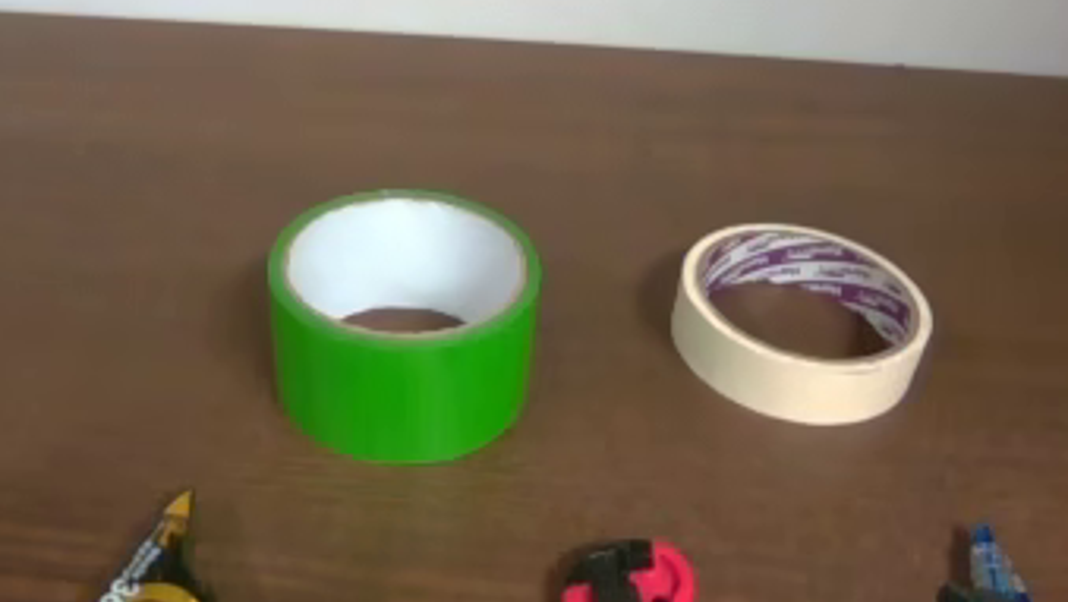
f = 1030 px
The cream tape roll at (x=808, y=389) would fall on which page of a book spread, right or left, if the image is printed mirrored? -> left
If you reflected this image in a mirror held along its bottom edge, would the reflection show the cream tape roll at (x=808, y=389) to the left or right of the red box cutter? -> right
Which way would a fan aimed from the red box cutter at the green tape roll at (x=401, y=395) push the air, right or left as seen by the camera? -> left
Scrolling through this picture from its lower end, which of the red box cutter or the cream tape roll at (x=808, y=389) do you come across first? -> the red box cutter
After a quarter turn clockwise of the image, which of the green tape roll at (x=401, y=395) or the red box cutter lies closer to the left edge? -> the red box cutter
